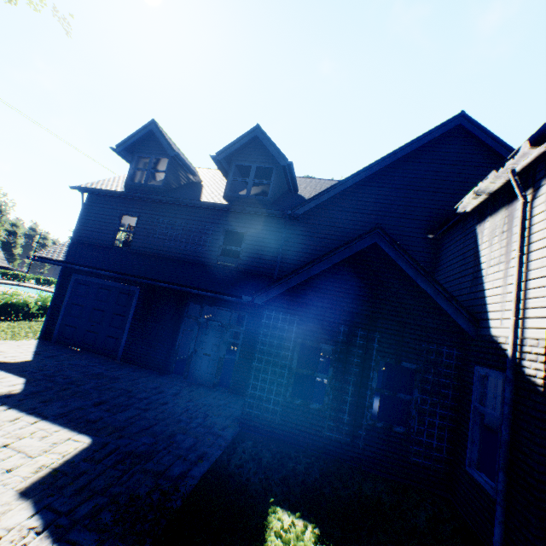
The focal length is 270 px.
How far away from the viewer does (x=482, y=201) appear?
21.9ft

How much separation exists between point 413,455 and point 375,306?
349 centimetres

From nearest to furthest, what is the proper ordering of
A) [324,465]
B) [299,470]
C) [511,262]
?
[511,262]
[299,470]
[324,465]

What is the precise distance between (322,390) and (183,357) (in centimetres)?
695

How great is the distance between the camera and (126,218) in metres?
15.1

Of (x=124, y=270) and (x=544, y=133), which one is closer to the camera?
(x=544, y=133)

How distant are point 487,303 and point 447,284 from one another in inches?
91.8

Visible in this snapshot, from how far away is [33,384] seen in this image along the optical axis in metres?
7.14

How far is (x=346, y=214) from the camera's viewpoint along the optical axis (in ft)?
33.6

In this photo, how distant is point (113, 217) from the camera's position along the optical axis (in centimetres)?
1223

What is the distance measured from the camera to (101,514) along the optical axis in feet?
12.5

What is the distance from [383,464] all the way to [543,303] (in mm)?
4818

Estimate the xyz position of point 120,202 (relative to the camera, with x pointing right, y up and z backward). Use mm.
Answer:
(-6872, 3176, -12320)

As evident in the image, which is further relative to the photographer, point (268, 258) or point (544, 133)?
point (268, 258)

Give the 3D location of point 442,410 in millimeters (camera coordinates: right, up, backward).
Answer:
(3947, -3211, -6363)

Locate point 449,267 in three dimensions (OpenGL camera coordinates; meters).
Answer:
(5.28, 0.17, -8.18)

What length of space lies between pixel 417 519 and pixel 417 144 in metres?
10.6

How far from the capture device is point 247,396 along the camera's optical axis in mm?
7258

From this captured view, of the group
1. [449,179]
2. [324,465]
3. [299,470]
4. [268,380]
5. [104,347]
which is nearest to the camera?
[299,470]

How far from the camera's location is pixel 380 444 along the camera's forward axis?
21.2 feet

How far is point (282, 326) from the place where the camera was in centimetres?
743

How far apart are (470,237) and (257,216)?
23.1 feet

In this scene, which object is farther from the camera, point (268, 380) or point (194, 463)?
point (268, 380)
